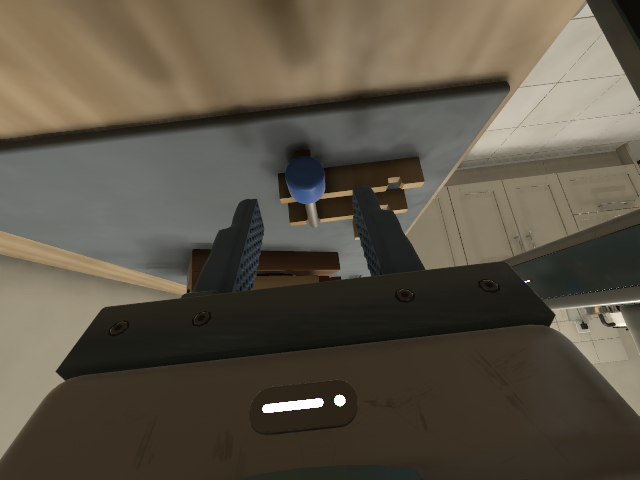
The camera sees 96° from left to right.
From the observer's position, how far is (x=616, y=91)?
1396 millimetres

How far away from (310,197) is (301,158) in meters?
0.02

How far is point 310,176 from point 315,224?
0.08m

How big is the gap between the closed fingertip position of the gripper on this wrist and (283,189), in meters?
0.05

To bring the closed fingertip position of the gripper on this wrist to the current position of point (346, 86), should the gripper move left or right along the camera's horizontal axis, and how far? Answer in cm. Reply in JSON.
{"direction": "right", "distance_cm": 2.1}

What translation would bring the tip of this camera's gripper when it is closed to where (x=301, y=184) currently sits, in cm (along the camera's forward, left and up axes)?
(0.8, 0.3, 1.5)

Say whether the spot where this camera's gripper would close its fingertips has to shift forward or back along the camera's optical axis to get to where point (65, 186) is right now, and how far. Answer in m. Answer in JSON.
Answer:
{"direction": "forward", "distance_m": 0.030}

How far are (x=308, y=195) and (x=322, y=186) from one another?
11 millimetres

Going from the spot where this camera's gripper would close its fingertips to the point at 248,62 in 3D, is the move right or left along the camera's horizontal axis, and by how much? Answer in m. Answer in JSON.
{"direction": "left", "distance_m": 0.024}

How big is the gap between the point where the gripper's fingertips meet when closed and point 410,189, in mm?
129

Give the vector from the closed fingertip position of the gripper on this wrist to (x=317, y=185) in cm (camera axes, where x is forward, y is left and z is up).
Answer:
(0.9, -0.6, 1.5)

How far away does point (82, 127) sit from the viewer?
6.12 inches

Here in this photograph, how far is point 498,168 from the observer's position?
1939mm

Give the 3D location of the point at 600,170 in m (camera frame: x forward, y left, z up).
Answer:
(1.831, -1.765, 0.437)

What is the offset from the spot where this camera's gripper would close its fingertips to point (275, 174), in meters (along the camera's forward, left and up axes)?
(0.044, 0.024, 0.029)

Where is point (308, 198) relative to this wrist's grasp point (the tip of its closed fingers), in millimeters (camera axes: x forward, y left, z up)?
(18, 0, 8)

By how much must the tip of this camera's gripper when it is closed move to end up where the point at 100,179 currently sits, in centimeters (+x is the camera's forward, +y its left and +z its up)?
(2.6, 13.5, 2.2)

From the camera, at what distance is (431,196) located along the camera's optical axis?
0.27 meters

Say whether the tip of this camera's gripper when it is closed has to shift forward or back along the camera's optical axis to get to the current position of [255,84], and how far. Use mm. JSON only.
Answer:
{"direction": "back", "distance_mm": 22}

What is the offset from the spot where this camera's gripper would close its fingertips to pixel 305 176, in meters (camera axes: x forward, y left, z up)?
(0.009, 0.001, 0.020)
